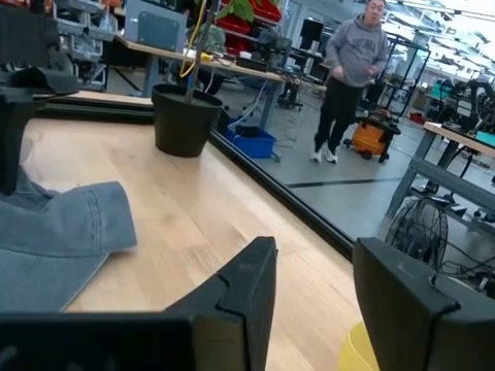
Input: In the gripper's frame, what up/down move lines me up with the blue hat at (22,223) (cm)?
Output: In the end effector's frame, the vertical correction needed to align with the blue hat at (22,223) is 5.7cm down.
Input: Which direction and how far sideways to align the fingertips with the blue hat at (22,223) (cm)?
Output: The left-right offset of the blue hat at (22,223) with respect to the end effector is 20.5cm left.
